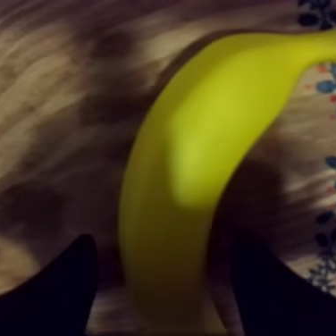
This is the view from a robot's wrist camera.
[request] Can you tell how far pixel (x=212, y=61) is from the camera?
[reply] 9.6 centimeters.
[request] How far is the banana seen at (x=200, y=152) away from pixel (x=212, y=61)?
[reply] 2.7 centimeters.
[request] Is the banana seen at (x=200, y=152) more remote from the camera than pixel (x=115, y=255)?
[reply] No.
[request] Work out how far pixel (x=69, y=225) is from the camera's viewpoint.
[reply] 14.2 centimeters.
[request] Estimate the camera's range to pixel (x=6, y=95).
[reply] 12.6 centimeters.
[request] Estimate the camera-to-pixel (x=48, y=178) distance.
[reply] 13.6 centimeters.
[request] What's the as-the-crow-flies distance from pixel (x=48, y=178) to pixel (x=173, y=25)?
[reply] 7.7 centimeters.
